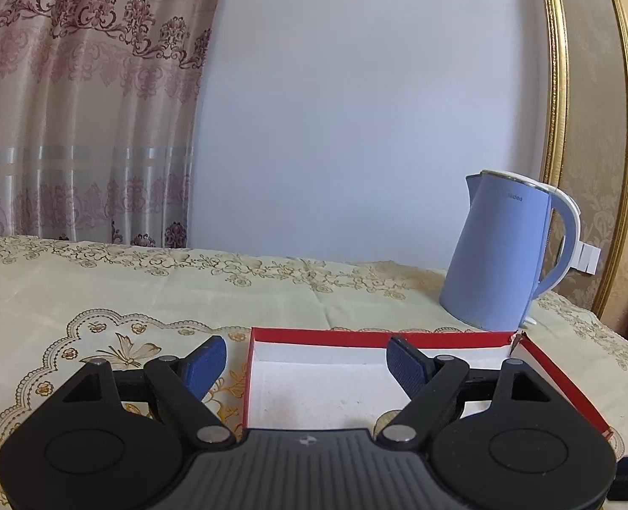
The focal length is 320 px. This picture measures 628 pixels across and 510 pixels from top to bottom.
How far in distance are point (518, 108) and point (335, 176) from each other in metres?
0.693

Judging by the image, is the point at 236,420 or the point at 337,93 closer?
the point at 236,420

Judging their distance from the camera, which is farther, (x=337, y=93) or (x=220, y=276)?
(x=337, y=93)

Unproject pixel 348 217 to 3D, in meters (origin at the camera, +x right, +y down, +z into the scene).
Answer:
(0.121, -0.130, 1.086)

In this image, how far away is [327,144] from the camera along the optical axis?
1.038m

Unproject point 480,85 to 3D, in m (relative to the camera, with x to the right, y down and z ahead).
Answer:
(0.550, -0.562, 0.830)

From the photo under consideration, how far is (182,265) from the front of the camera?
0.456 meters

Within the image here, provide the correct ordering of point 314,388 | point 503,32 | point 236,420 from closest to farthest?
point 236,420
point 314,388
point 503,32

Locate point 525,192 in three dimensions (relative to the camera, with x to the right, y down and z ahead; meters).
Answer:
(0.298, -0.090, 0.370)

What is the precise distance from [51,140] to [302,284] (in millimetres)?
803

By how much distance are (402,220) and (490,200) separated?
634 mm

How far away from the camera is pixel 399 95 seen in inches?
36.40

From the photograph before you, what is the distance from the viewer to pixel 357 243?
3.619 ft

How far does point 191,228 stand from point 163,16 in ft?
2.893

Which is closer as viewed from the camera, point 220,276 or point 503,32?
point 220,276

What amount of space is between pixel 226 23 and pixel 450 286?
1.243m

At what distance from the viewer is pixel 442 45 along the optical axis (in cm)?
83.1

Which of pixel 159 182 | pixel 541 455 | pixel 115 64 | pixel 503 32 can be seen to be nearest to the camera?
pixel 541 455

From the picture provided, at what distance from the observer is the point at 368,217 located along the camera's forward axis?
1070mm

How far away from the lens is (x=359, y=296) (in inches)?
18.38

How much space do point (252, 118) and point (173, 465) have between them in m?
1.181

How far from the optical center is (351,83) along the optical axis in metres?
0.956

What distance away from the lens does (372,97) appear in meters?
0.952
